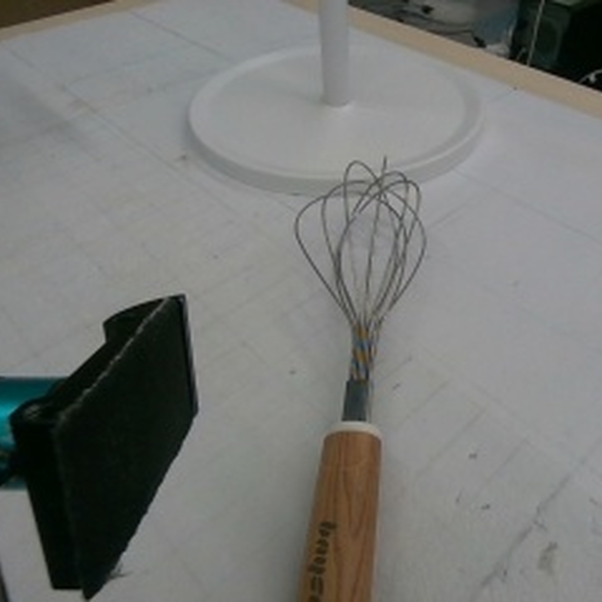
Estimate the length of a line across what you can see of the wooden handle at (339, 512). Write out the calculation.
Real size ≈ 2.0 cm
Edges: (311, 510), (374, 516)
Size in pixels = √((374 - 311)² + (516 - 510)²) = 63 px
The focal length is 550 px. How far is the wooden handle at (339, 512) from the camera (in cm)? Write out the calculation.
Depth = focal length × real size / size in pixels = 550 × 2.0 / 63 = 17.5 cm
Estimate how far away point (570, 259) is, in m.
0.285
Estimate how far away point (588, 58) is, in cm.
139.9
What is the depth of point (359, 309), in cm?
26.0
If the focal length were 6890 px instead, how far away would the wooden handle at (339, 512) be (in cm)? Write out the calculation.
Depth = focal length × real size / size in pixels = 6890 × 2.0 / 63 = 218.7 cm
